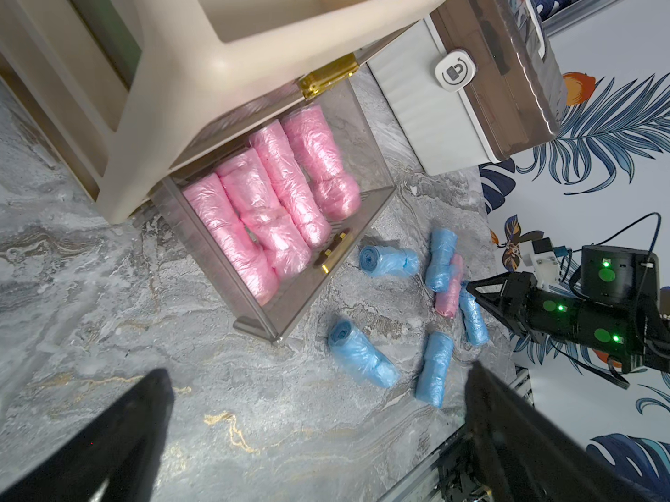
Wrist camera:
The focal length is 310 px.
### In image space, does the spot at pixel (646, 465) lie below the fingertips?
Yes.

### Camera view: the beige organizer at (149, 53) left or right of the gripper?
Left, no doubt.

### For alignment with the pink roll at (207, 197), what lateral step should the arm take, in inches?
For the pink roll at (207, 197): 3.2 in to the left.

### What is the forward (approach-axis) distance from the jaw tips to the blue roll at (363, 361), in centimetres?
20.0 cm or so.

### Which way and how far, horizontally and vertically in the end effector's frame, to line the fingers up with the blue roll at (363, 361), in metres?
In the gripper frame, pointing the fingers straight at the blue roll at (363, 361) calls for a shift of 0.052 m to the right and 0.240 m down.

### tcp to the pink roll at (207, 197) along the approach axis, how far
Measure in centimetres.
13.5 cm from the fingertips.

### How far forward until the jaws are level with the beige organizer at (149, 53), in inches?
Estimated 1.3 in.

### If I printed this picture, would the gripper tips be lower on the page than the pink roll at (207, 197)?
Yes.

